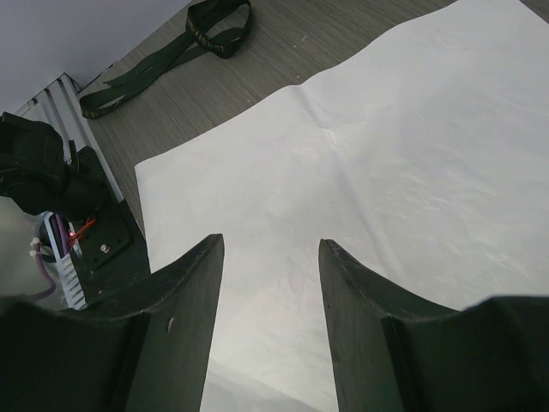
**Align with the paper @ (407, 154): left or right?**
right

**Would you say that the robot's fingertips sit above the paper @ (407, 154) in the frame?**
no

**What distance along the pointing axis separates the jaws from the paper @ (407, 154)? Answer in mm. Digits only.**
186

